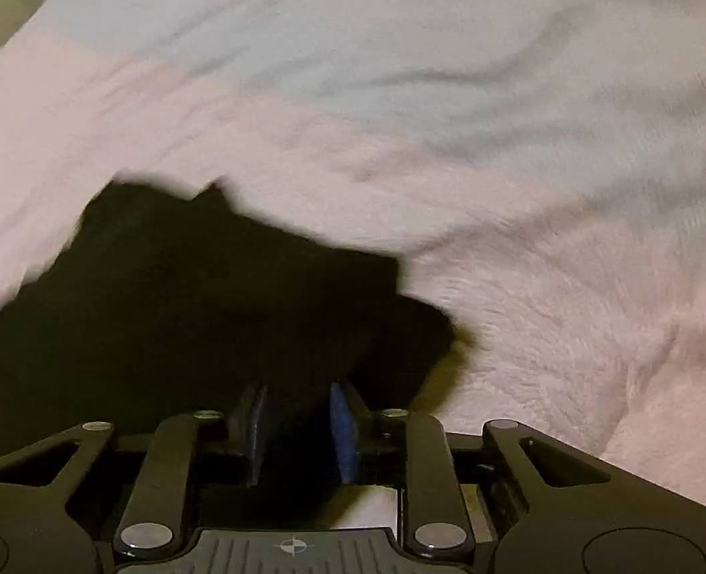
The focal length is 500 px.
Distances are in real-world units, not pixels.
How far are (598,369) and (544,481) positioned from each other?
17.8cm

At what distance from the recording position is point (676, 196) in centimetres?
24.7

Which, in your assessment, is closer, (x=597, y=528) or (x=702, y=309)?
(x=597, y=528)

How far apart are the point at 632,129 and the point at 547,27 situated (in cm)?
11.7

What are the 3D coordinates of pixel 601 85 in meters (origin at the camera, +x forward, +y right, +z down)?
(0.291, 0.173, -0.135)

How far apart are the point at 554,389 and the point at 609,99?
0.196m

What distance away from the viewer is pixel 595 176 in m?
0.268

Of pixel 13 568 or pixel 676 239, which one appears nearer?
pixel 13 568

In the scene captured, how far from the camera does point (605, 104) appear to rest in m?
0.284

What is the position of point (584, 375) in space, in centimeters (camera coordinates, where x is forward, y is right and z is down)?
(22.6, 11.5, 4.4)

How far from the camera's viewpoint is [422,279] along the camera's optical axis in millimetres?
275

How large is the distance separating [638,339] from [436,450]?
0.191 m

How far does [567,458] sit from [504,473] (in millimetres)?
13

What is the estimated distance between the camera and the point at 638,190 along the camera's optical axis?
256 mm

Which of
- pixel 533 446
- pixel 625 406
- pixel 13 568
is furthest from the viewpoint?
pixel 625 406

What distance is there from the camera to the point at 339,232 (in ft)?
1.015

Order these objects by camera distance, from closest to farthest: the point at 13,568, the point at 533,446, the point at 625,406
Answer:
the point at 13,568
the point at 533,446
the point at 625,406

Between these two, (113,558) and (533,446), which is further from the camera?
(533,446)

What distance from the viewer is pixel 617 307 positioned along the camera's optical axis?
0.772 feet

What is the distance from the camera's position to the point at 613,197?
25.9 cm

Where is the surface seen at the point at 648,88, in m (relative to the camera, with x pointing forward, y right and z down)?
(0.279, 0.206, -0.132)

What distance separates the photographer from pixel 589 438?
212mm

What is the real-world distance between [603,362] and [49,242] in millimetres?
485
